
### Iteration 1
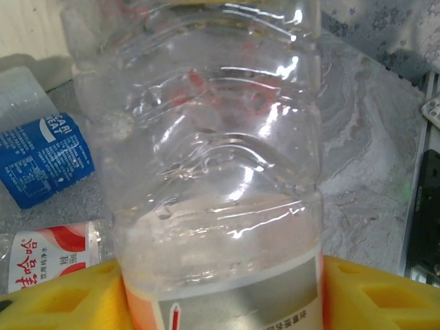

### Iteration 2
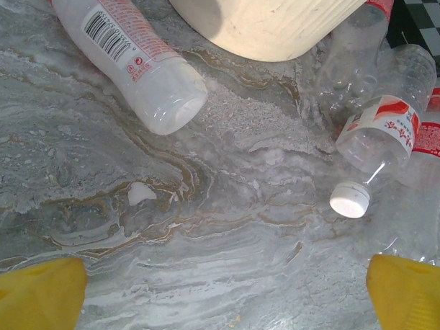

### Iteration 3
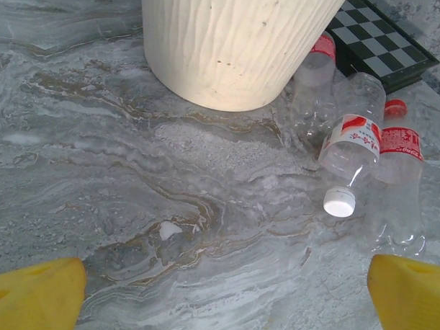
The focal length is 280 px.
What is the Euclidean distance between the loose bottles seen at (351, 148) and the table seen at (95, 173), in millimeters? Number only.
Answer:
283
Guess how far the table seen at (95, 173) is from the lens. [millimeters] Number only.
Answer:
291
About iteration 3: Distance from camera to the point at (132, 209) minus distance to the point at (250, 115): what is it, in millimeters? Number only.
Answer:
-107
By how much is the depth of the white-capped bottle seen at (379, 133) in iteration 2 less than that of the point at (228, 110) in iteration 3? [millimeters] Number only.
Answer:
117
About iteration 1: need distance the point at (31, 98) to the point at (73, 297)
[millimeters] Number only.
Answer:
238
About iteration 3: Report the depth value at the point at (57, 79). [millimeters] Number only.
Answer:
341
